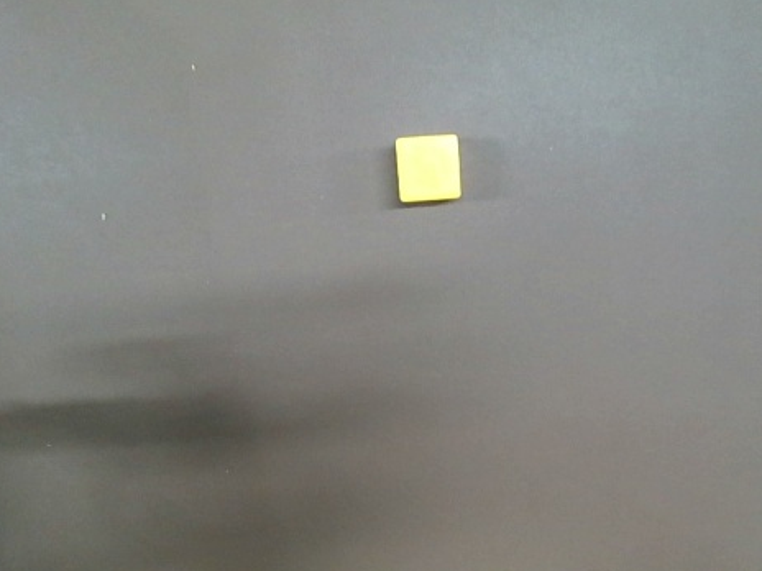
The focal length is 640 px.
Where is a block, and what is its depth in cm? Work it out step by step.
Pixel: (427, 168)
Edges: (426, 134), (430, 203)
Span in the image = √((430 − 426)² + (203 − 134)²) = 69 px
Real span ≈ 5.4 cm
Depth = focal length × real span ÷ span in the image = 640 × 5.4 ÷ 69 = 50.1 cm
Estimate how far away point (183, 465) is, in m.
0.635
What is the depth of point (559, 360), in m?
0.601
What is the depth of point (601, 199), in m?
0.560
